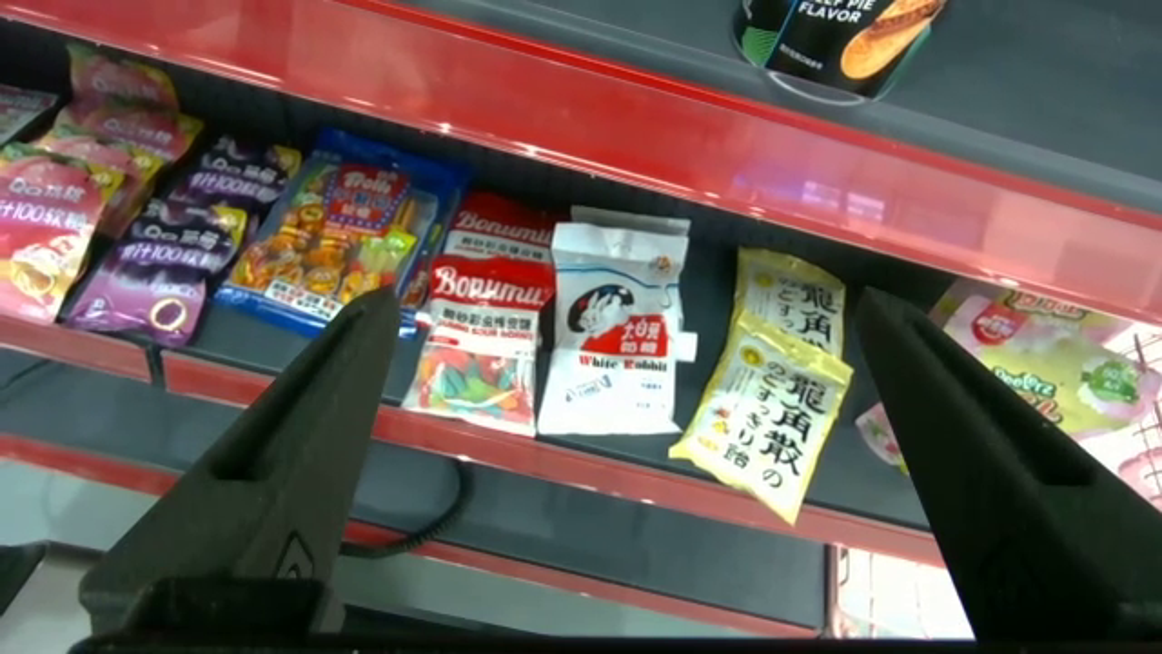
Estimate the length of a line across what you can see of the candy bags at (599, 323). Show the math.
Physical size ~ 13.1 cm
Opposite edges: (554, 320), (682, 330)
Apparent size = sqrt((682 - 554)**2 + (330 - 320)**2) = 128 px
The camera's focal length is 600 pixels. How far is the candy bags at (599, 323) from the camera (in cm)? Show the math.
Distance = focal length * physical size / apparent size = 600 * 13.1 / 128 = 61.4 cm
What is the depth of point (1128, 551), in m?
0.069
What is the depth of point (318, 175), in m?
0.634
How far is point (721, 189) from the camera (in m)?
0.292
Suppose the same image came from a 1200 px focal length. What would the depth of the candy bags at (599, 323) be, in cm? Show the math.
Distance = focal length * physical size / apparent size = 1200 * 13.1 / 128 = 122.8 cm
